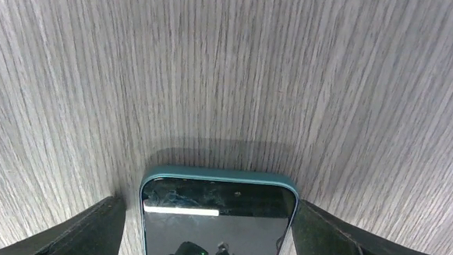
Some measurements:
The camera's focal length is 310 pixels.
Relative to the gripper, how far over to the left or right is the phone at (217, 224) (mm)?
right by 5 millimeters
